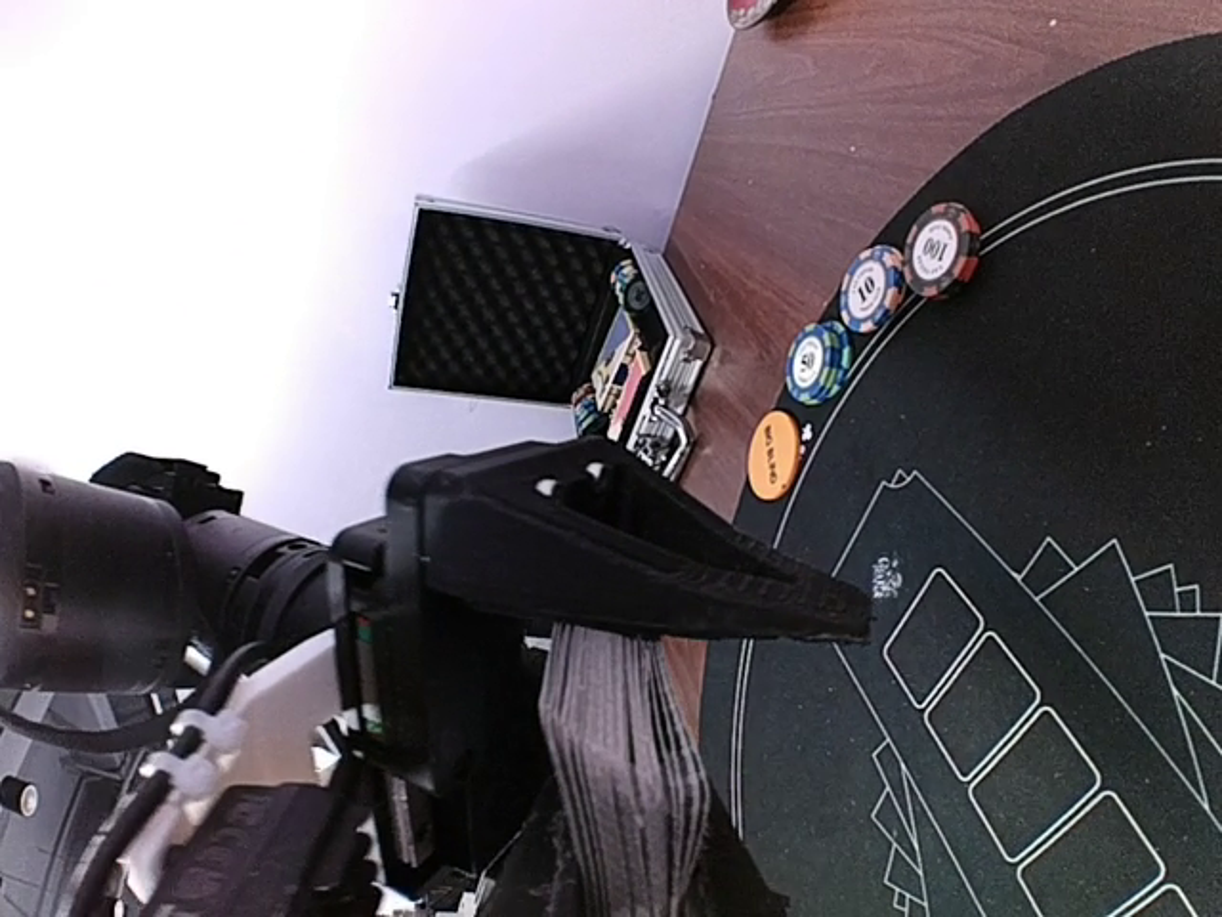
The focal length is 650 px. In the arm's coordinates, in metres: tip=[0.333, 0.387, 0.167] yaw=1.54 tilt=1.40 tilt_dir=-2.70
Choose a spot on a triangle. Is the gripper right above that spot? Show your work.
Triangle: pixel (1096, 606)
Where the gripper would land: (1114, 753)
Gap right in the image ≈ 0.009 m (measured parallel to the ground, though from here the point appears left of the landing spot)
Gap up in the image ≈ 0.043 m
Image right, in the arm's axes = (cos(yaw), sin(yaw)) = (cos(1.54), sin(1.54)) = (0.031, 1.000)
Image up, in the arm's axes = (-sin(yaw), cos(yaw)) = (-1.000, 0.031)
Move = gap right × image right + gap up × image up = 0.009 × (0.031, 1.000) + 0.043 × (-1.000, 0.031) = (-0.043, 0.010) m
Goal = tip + move = (0.333, 0.387) + (-0.043, 0.010) = (0.290, 0.397) m
Length of the move = √((-0.043)² + 0.010²) = 0.044 m
Lined up (within 0.02 m)? 0.044 ≥ 0.02, so no
